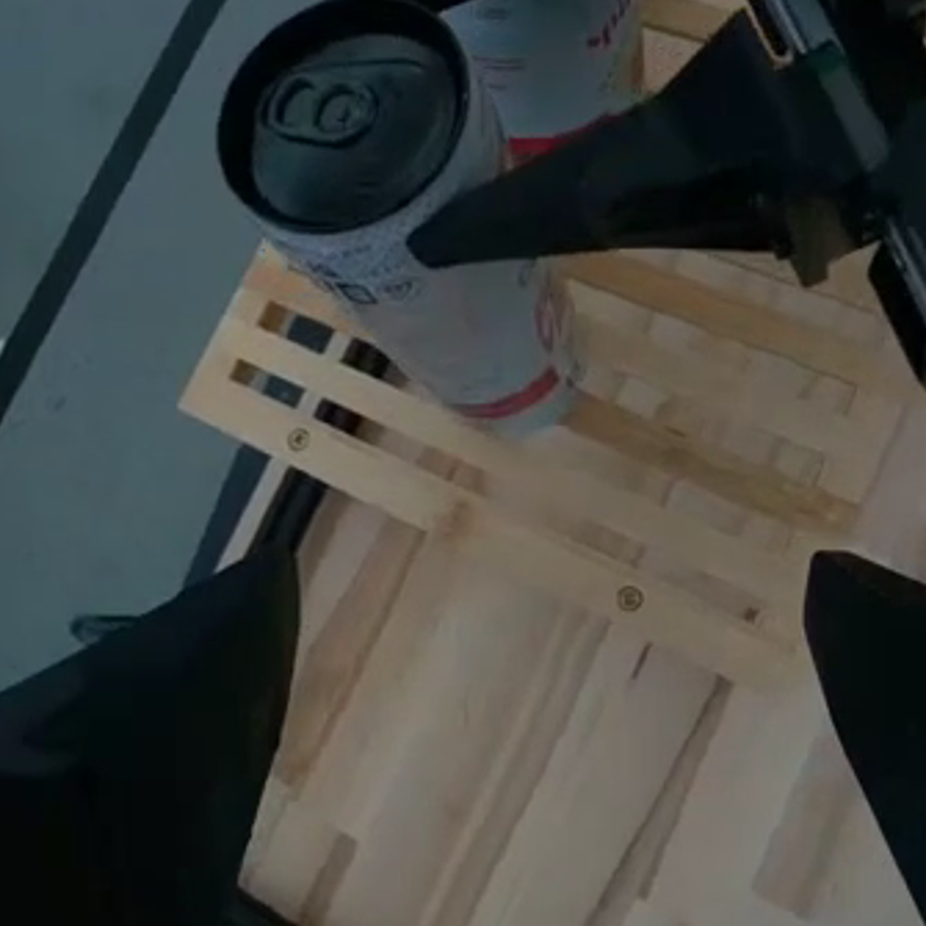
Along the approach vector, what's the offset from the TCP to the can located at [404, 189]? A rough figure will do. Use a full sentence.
Along the tool axis, the can located at [404, 189] sits beyond the tool tip by 8 cm.
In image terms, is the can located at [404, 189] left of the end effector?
yep
